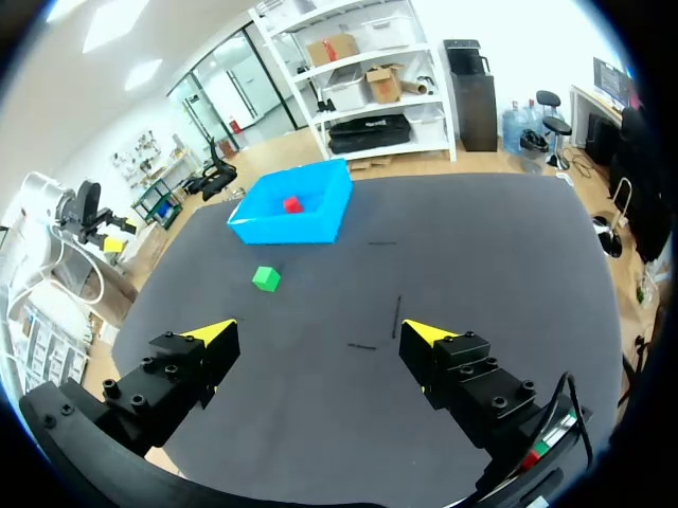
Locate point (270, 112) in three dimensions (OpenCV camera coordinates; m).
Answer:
(-1.000, -2.388, 3.399)

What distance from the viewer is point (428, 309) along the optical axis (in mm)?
249

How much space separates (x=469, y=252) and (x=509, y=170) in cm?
163.3

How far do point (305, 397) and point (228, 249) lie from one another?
0.39 metres

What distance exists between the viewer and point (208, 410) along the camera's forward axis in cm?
24.7

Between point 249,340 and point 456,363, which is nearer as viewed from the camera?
point 456,363

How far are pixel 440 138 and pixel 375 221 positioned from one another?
5.198ft

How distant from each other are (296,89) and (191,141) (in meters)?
3.66

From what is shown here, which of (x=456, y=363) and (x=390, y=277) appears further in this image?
(x=390, y=277)

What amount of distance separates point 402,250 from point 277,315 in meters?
0.21

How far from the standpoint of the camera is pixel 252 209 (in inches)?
19.28

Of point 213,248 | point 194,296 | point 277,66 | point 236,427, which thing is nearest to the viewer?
point 236,427

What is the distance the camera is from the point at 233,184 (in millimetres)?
2814

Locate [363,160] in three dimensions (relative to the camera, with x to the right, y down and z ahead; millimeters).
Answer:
(331, -774, 1891)

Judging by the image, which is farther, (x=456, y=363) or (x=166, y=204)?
(x=166, y=204)

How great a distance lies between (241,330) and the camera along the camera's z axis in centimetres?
33.5

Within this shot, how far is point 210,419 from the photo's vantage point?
234mm

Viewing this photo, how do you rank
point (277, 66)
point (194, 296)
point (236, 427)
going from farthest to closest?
point (277, 66), point (194, 296), point (236, 427)

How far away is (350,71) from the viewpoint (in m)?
1.31

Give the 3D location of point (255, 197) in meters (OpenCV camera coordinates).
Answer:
(-0.166, -0.115, 0.498)

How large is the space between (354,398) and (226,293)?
313 millimetres

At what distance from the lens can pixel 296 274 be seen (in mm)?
373

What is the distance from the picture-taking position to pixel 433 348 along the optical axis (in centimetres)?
7.6
